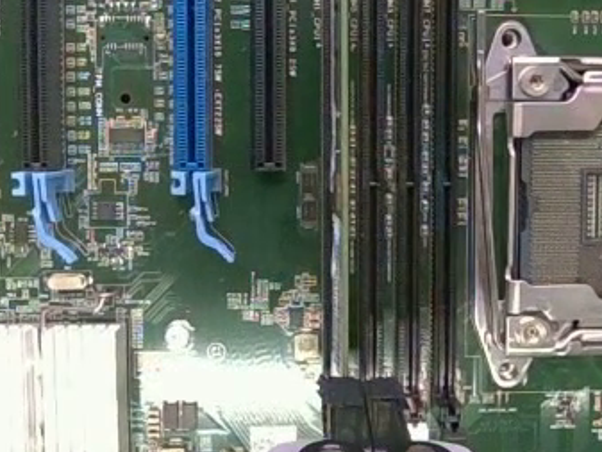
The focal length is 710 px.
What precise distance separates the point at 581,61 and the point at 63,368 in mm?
167

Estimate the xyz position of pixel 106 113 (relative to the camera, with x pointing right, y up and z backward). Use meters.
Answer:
(-0.054, 0.032, -0.198)

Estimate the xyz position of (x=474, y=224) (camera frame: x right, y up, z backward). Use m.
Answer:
(0.049, 0.001, -0.199)

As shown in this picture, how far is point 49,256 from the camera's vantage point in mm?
203

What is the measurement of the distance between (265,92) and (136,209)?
0.162ft

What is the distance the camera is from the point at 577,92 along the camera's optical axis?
0.621ft

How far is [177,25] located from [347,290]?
8.7 centimetres

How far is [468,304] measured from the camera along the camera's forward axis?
203mm

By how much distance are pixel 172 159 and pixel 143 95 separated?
0.020 meters

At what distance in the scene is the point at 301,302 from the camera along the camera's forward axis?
0.668 feet

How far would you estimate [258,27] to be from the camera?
0.193 metres

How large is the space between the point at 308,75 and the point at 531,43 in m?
0.064

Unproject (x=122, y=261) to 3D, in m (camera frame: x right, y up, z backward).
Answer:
(-0.050, -0.010, -0.202)

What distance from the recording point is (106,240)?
7.95 inches

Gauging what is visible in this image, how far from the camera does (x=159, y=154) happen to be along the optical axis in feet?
0.653

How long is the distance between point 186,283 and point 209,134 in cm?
4.3

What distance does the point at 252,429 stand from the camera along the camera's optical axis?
208 millimetres

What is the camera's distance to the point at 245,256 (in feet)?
0.664
